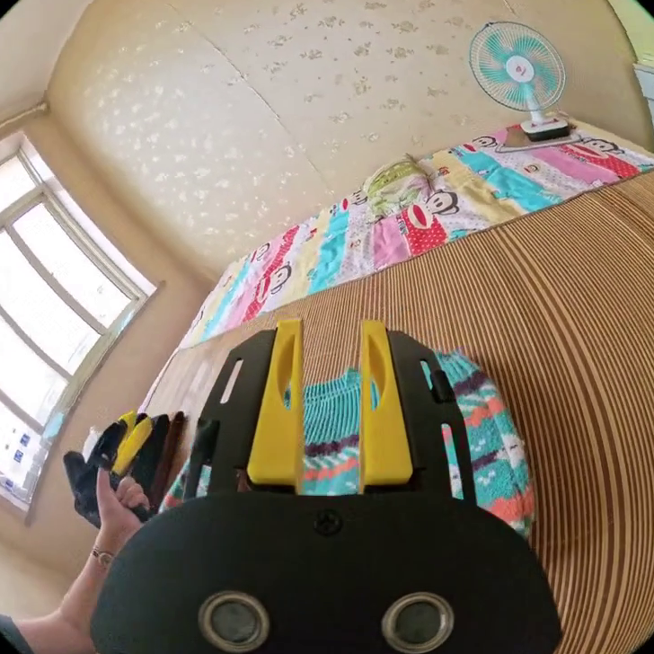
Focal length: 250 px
In this photo, of the spot at (227, 108) and the patchwork bedsheet at pixel (434, 216), the one closer to the camera is the patchwork bedsheet at pixel (434, 216).
Going straight from the spot at (156, 482) to the patchwork bedsheet at pixel (434, 216) covers 1226 mm.
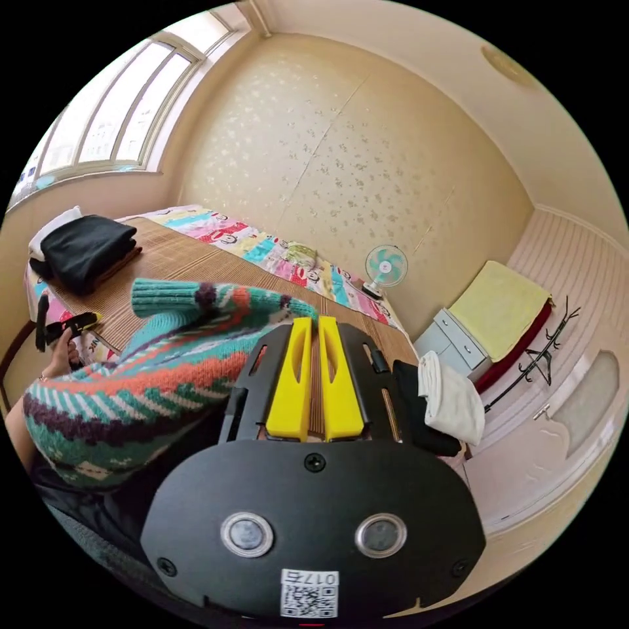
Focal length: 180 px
In this photo, of the woven bamboo mat at pixel (190, 262) and the spot at (326, 246), the one closer to the camera is the woven bamboo mat at pixel (190, 262).
Going straight from the woven bamboo mat at pixel (190, 262) to the spot at (326, 246) covers 1425 mm.
